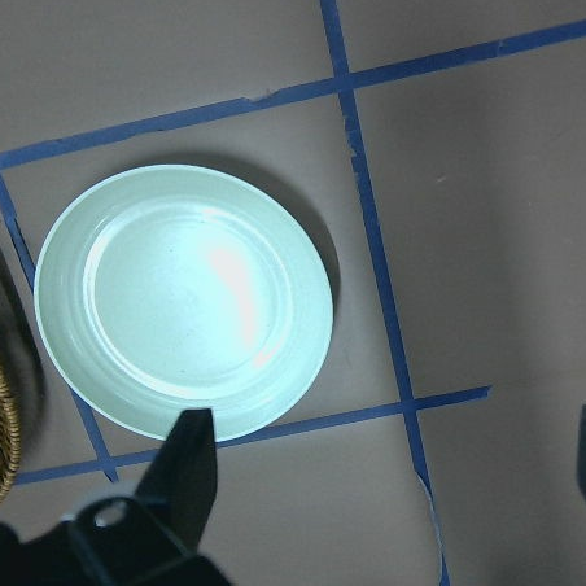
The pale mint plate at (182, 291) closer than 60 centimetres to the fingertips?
Yes

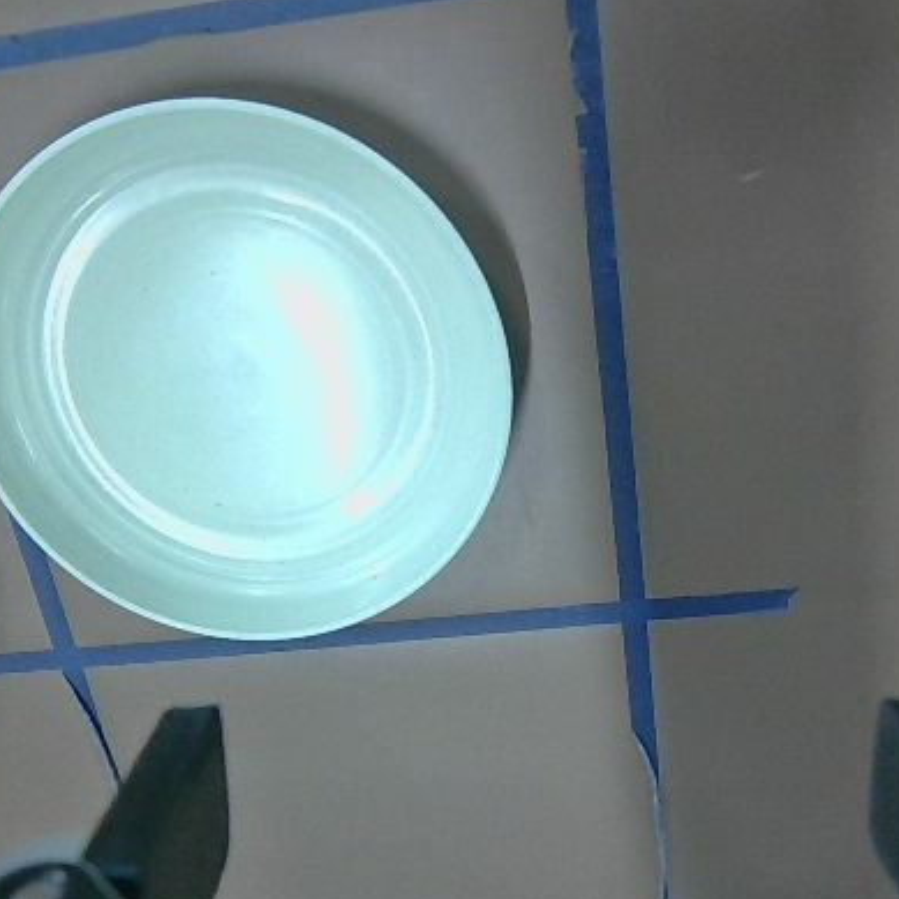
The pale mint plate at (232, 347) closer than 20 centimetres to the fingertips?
No

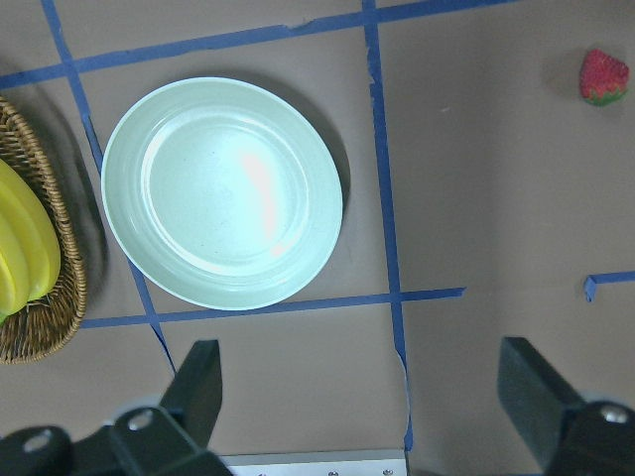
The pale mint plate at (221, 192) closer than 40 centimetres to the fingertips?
Yes

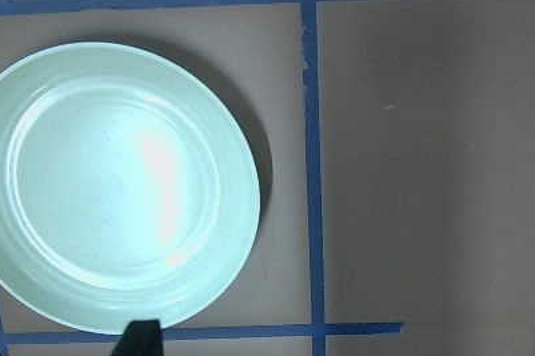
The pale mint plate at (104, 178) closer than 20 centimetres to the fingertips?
No

